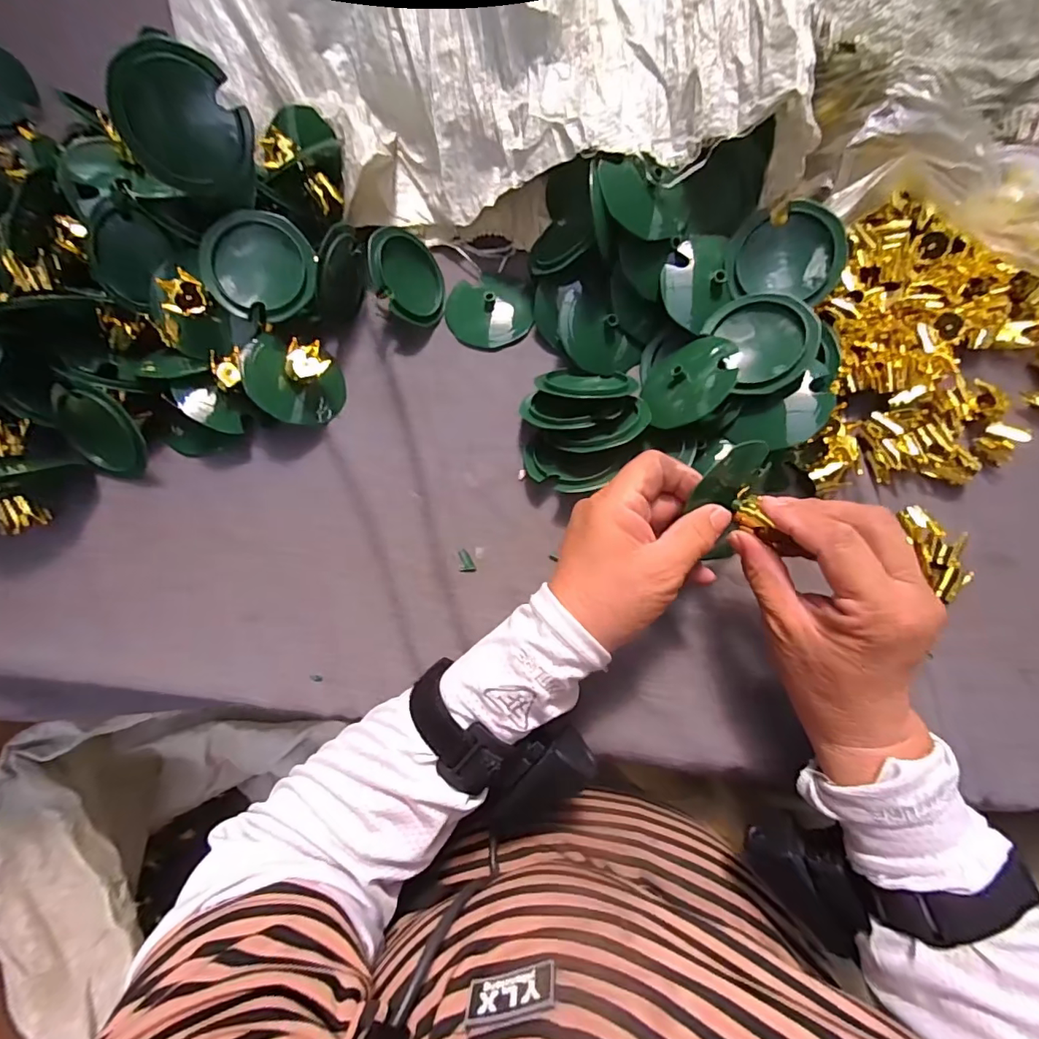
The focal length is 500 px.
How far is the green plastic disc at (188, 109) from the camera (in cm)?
31.2
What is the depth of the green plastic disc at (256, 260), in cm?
36.0
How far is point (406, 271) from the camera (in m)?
0.402
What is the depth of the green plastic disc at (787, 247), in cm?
35.5
